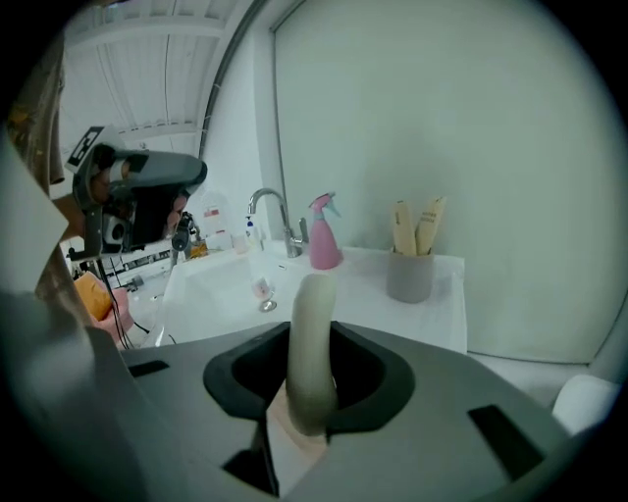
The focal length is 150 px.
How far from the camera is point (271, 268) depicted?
1.939 feet

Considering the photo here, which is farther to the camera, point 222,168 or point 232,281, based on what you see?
point 222,168

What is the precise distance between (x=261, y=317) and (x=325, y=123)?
793 mm

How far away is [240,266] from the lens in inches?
26.70

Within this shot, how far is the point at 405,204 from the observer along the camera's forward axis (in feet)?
0.913

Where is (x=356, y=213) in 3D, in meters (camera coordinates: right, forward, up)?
(0.165, 0.553, 0.140)

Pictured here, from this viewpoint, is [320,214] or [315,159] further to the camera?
[315,159]

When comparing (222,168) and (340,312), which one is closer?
(340,312)

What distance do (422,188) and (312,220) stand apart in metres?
0.501

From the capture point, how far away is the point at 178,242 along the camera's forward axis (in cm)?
241.0

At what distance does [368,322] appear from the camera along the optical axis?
0.220 m

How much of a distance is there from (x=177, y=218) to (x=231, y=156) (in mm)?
1260

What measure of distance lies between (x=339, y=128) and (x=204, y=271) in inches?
32.23

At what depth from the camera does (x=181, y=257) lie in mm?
2616

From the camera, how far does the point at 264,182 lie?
0.720 m

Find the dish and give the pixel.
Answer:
(295, 444)

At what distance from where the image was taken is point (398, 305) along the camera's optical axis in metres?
0.244

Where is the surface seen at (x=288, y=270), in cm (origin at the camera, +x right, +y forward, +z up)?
(-8.8, 50.9, -7.3)
